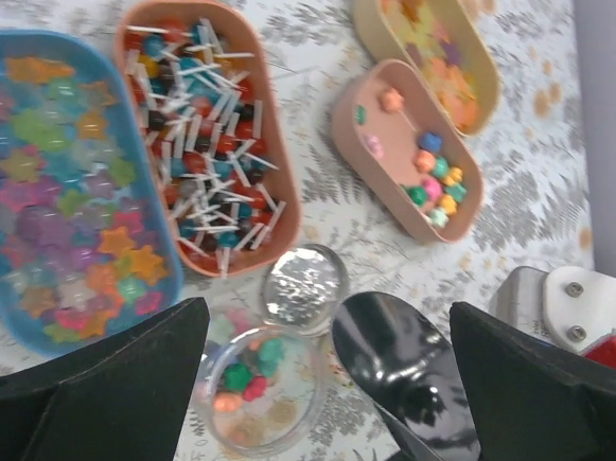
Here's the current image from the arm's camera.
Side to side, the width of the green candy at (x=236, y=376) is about 2.2cm.
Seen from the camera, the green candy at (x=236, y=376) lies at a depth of 33.2cm.
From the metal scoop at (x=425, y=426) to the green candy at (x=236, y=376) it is 16.6cm.
